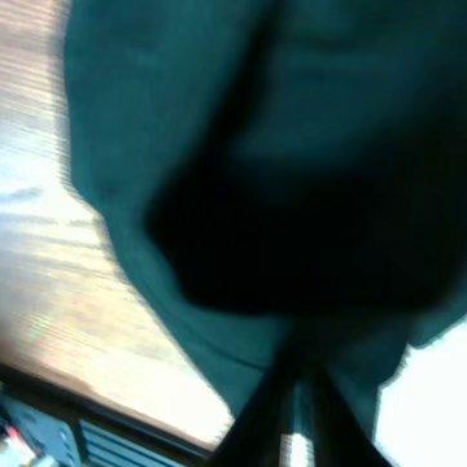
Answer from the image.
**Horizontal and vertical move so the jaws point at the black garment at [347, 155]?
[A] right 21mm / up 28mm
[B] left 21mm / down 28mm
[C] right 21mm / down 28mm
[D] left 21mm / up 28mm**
A

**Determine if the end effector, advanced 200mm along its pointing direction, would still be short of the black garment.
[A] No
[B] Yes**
A

